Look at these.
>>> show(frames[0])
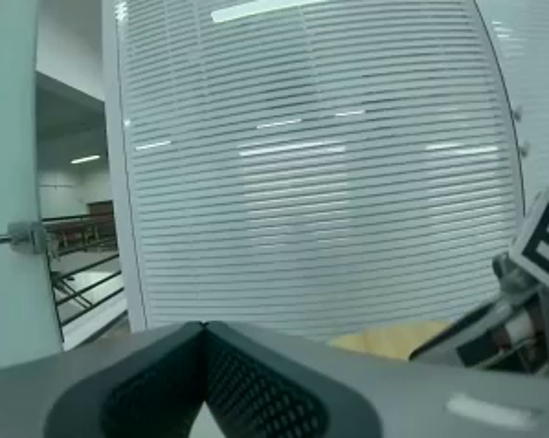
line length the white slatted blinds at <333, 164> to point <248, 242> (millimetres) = 296
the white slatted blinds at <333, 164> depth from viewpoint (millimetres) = 713
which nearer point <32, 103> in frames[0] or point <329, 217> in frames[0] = point <32, 103> in frames[0]
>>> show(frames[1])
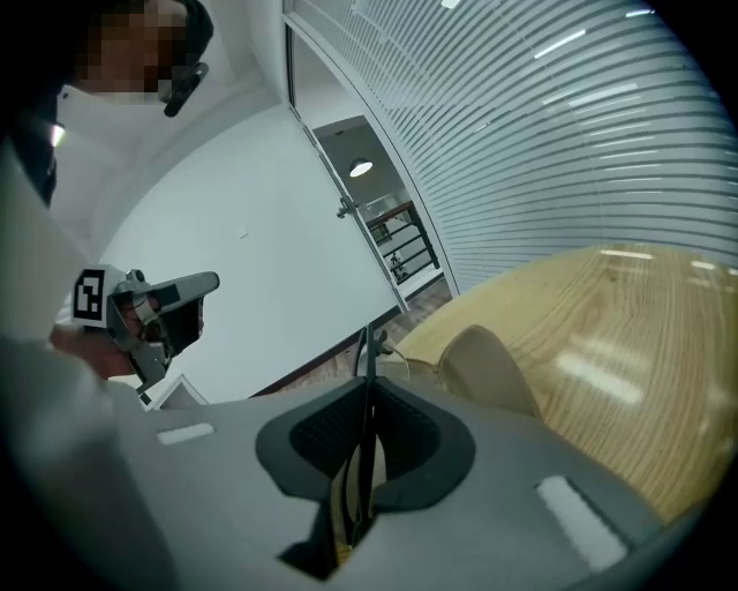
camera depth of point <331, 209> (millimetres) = 1427
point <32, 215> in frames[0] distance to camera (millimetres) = 460
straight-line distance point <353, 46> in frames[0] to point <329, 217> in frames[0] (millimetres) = 453
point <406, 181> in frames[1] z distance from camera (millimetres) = 632
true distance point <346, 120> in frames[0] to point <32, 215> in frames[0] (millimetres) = 796
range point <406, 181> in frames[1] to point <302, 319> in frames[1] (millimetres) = 1380
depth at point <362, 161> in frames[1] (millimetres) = 2770
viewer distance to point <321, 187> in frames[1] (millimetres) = 1364
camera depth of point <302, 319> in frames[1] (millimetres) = 1539
